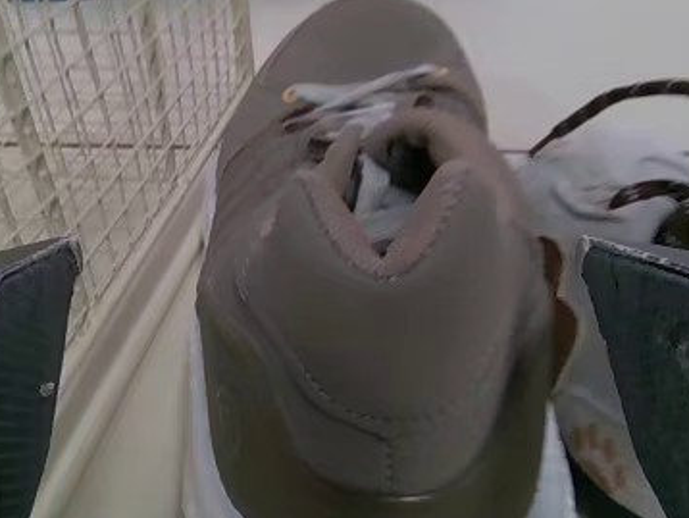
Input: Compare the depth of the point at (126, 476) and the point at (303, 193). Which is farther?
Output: The point at (126, 476) sits farther back.
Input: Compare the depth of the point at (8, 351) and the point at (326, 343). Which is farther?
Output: The point at (326, 343) sits farther back.
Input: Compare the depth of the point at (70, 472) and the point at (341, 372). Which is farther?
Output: The point at (70, 472) sits farther back.
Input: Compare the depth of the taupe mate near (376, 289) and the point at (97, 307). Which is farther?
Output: The point at (97, 307) sits farther back.
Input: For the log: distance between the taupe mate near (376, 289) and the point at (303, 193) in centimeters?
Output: Best guess: 1.5 cm.
